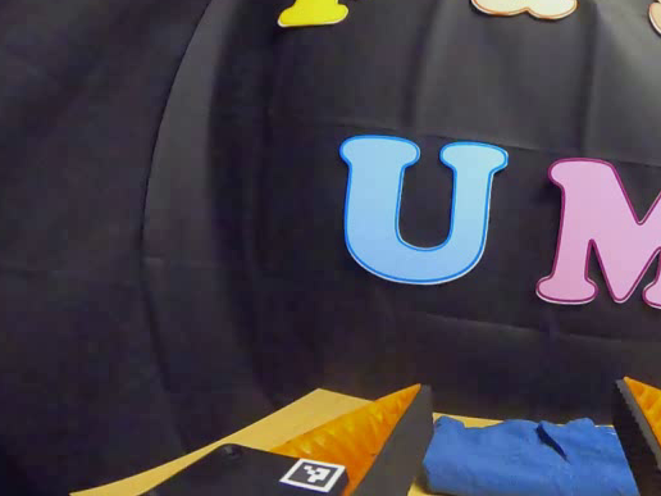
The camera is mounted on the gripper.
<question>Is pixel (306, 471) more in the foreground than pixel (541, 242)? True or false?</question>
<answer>True.</answer>
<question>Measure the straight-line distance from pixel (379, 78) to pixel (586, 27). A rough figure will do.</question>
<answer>Best guess: 439 millimetres.</answer>
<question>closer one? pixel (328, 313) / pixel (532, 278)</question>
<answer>Closer: pixel (532, 278)</answer>
